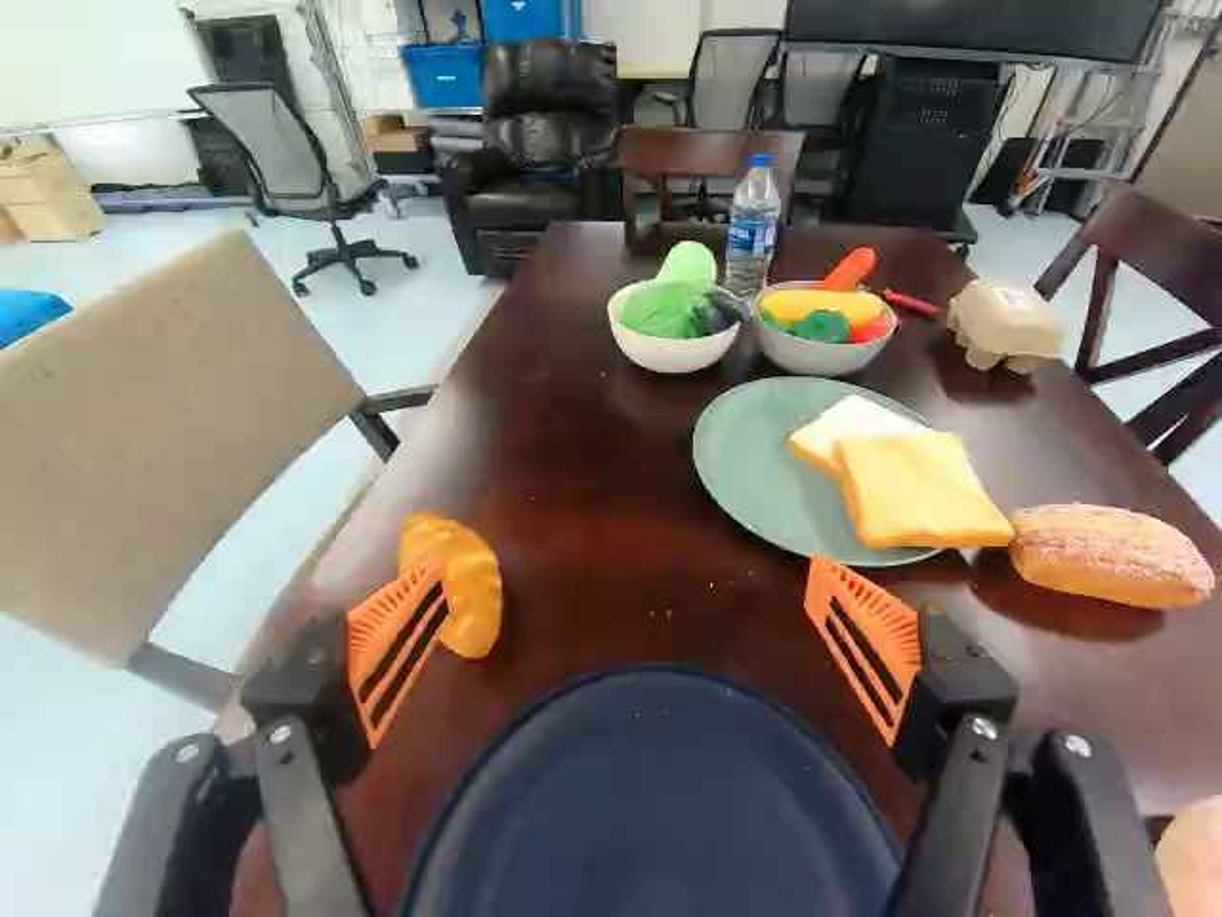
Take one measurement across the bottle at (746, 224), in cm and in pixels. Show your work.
Physical size ≈ 6.4 cm
Edge pixels: (729, 221), (778, 230)
Apparent size = √((778 − 729)² + (230 − 221)²) = 50 px
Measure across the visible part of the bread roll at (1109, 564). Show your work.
Physical size ≈ 6.8 cm
Edge pixels: (1103, 599), (1120, 509)
Apparent size = √((1120 − 1103)² + (599 − 509)²) = 92 px
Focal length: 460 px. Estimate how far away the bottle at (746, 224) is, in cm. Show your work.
Distance from the camera = focal length × physical size ÷ apparent size = 460 × 6.4 ÷ 50 = 58.9 cm
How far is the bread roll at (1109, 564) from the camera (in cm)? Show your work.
Distance from the camera = focal length × physical size ÷ apparent size = 460 × 6.8 ÷ 92 = 34.0 cm
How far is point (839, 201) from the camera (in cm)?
281.9
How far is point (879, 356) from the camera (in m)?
0.59
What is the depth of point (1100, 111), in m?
2.80
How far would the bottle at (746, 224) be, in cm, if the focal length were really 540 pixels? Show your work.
Distance from the camera = focal length × physical size ÷ apparent size = 540 × 6.4 ÷ 50 = 69.1 cm
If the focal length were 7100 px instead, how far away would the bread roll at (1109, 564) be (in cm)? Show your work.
Distance from the camera = focal length × physical size ÷ apparent size = 7100 × 6.8 ÷ 92 = 524.8 cm
